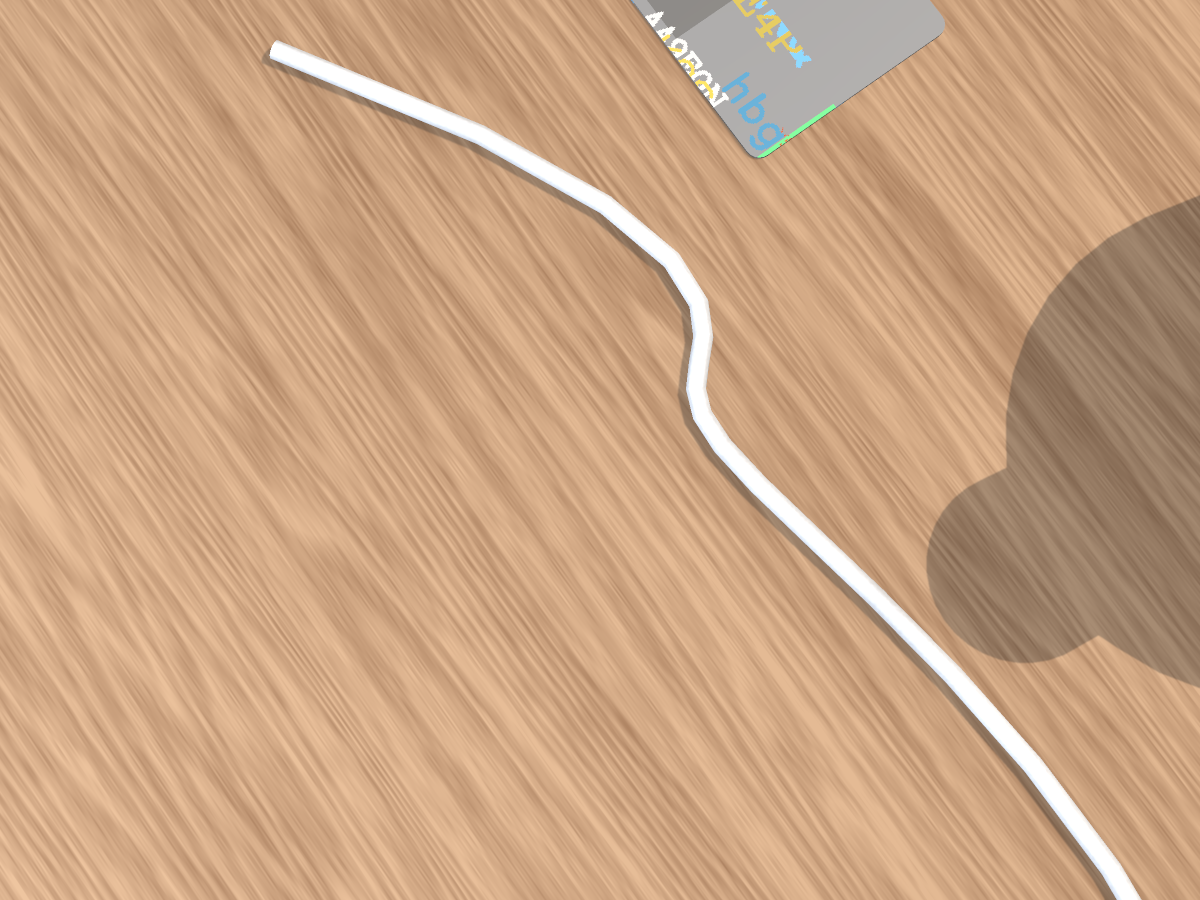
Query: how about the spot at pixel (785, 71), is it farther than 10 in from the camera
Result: yes
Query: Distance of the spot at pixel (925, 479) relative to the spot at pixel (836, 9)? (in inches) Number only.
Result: 4.2
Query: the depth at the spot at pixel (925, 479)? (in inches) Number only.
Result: 15.2
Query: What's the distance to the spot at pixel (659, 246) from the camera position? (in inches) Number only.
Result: 15.3
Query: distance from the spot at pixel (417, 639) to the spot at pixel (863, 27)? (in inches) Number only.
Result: 6.6
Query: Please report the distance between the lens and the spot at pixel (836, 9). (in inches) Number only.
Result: 15.8
